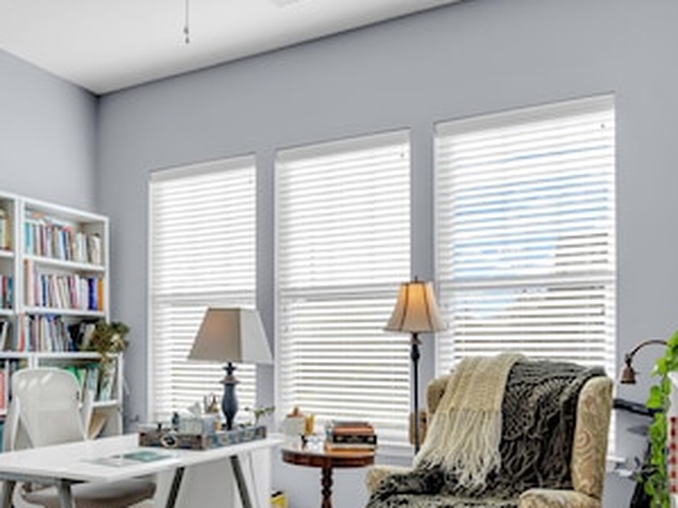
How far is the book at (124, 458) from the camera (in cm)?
264.7
